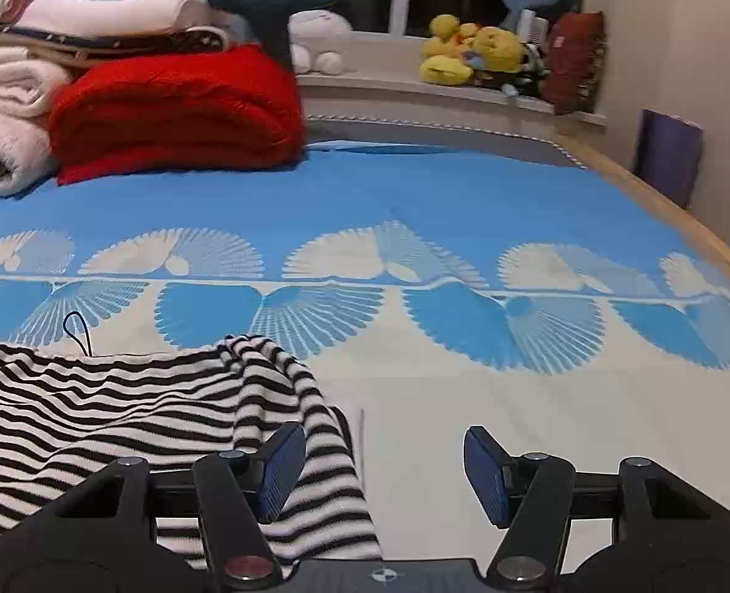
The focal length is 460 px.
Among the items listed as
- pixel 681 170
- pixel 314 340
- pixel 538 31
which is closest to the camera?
pixel 314 340

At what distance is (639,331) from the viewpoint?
0.523 metres

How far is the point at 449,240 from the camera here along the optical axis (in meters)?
0.698

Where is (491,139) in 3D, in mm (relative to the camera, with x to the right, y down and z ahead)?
(379, -482, 1310)

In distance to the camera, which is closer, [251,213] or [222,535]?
[222,535]

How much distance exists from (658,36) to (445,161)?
998mm

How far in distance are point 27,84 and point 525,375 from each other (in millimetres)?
1163

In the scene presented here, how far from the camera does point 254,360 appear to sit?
338 mm

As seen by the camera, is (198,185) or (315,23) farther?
(315,23)

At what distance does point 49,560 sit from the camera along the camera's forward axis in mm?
48

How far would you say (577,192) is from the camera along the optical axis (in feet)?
3.203

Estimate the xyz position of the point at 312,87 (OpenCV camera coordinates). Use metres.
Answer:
(-0.167, -0.647, 1.316)

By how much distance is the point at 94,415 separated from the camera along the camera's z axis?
321mm

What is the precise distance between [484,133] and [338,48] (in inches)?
21.29

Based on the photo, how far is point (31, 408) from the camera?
0.299 meters

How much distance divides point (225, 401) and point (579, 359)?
1.214 ft

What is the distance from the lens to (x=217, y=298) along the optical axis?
0.530m

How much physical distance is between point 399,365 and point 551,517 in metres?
0.382

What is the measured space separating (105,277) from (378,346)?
38.4 centimetres

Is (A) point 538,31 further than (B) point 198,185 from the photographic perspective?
Yes

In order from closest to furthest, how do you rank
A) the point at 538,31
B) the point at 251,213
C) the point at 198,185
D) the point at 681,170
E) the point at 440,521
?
the point at 440,521, the point at 251,213, the point at 198,185, the point at 681,170, the point at 538,31

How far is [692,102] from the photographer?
3.684ft

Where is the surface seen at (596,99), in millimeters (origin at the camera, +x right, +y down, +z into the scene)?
(784, -694, 1343)
